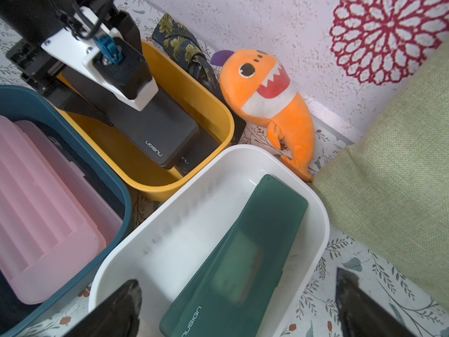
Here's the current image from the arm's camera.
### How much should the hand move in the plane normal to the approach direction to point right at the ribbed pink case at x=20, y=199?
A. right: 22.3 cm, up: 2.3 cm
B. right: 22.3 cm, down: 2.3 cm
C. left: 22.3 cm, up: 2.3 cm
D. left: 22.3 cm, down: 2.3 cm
D

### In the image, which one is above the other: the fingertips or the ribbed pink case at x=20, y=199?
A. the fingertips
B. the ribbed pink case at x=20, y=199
B

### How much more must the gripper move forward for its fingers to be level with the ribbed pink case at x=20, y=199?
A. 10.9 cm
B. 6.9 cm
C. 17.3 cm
A

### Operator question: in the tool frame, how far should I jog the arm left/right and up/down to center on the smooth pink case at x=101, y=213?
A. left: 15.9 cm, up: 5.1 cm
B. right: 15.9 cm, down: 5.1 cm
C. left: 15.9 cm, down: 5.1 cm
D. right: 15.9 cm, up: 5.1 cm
C

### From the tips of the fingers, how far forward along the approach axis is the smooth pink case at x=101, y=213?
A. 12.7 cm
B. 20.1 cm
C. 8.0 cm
A

